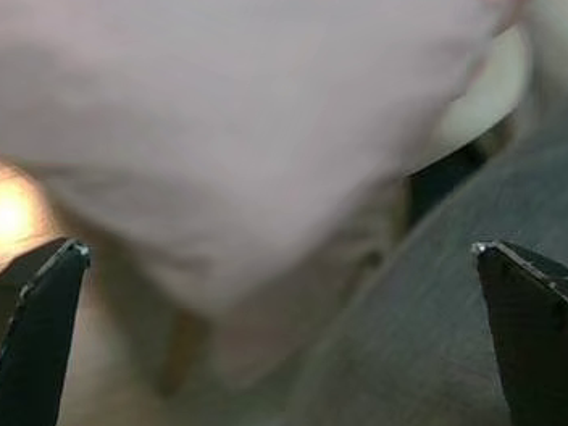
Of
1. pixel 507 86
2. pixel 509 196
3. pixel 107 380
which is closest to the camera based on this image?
pixel 509 196

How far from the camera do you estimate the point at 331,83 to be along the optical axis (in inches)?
15.13

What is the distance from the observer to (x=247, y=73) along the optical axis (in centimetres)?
36.9

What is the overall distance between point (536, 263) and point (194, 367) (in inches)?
31.88

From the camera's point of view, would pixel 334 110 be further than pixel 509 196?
Yes

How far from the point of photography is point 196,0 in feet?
1.22

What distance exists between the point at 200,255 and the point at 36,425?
289mm

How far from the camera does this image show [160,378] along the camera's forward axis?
2.804 ft

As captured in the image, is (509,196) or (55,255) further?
(509,196)

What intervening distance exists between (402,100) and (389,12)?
0.06 m

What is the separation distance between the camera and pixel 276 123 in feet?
1.21

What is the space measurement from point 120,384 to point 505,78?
59.0cm

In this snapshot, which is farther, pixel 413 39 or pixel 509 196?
pixel 413 39

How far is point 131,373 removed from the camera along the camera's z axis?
85.5 centimetres

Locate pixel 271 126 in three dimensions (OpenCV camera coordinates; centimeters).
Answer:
(-0.7, -4.9, 36.8)

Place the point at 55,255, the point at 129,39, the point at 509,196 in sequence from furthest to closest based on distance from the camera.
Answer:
the point at 129,39 > the point at 509,196 > the point at 55,255

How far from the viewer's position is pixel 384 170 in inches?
15.92

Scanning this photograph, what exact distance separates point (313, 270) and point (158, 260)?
9.1 cm

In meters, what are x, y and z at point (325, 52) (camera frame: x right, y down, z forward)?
(0.024, -0.095, 0.386)

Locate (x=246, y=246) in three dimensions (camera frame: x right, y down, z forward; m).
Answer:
(-0.021, 0.018, 0.366)

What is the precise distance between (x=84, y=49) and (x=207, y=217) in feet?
0.38

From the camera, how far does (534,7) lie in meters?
0.63

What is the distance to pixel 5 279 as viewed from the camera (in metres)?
0.09
